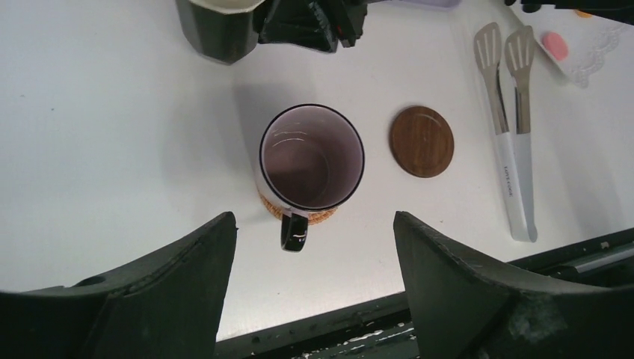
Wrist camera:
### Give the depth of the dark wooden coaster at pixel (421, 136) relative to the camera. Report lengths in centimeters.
39.7cm.

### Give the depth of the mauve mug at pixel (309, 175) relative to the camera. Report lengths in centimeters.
34.7cm.

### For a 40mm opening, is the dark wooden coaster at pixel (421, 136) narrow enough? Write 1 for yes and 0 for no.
0

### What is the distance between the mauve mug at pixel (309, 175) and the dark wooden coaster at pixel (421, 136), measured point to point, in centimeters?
They're about 15.4cm apart.

